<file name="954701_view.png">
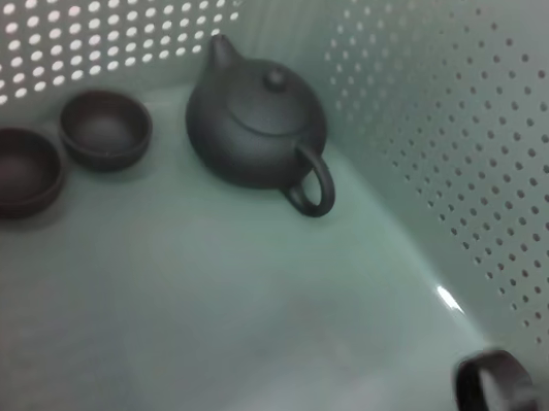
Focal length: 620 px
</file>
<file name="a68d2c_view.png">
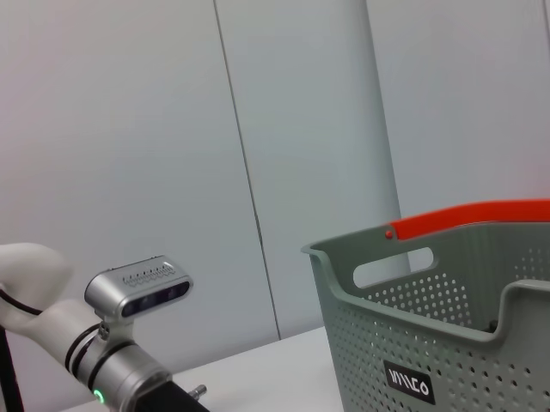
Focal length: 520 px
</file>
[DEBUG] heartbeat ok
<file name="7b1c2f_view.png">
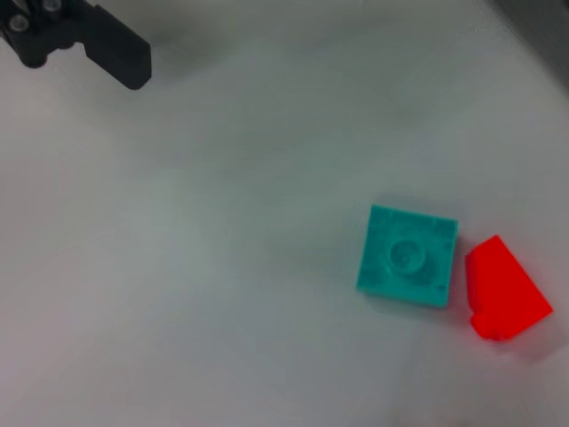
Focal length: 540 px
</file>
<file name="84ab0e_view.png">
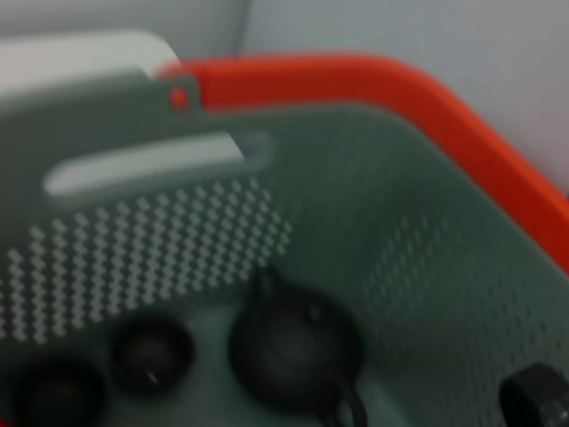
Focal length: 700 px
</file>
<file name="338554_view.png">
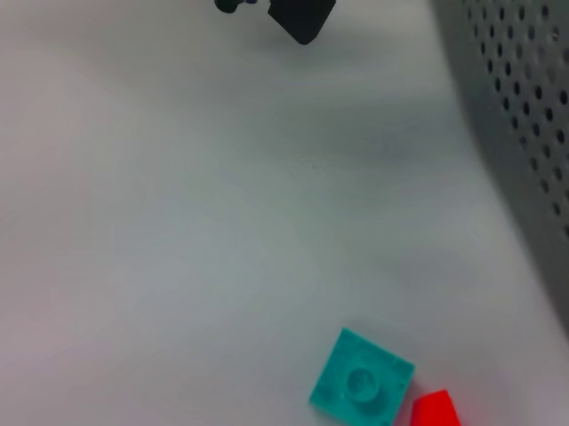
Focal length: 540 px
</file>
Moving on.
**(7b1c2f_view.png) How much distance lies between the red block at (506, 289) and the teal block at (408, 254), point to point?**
Approximately 35 millimetres.

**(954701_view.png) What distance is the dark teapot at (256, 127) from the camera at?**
Approximately 332 millimetres.

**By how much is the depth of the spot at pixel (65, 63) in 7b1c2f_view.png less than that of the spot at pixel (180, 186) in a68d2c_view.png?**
567 millimetres.

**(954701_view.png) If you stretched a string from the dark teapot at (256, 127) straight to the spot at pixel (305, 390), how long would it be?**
Approximately 138 millimetres.

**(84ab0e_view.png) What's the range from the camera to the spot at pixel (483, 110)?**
Approximately 433 millimetres.

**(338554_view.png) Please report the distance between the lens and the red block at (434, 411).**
Approximately 205 millimetres.

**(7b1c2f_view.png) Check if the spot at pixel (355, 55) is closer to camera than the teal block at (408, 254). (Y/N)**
N.

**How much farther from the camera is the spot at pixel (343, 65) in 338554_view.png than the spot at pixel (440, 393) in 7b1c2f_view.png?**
93 millimetres.

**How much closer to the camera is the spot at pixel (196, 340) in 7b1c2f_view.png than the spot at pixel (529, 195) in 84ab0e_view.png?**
116 millimetres.

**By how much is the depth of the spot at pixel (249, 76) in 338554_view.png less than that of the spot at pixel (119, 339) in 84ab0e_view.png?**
124 millimetres.

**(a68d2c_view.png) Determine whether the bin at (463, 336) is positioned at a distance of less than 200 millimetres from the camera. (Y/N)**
N.

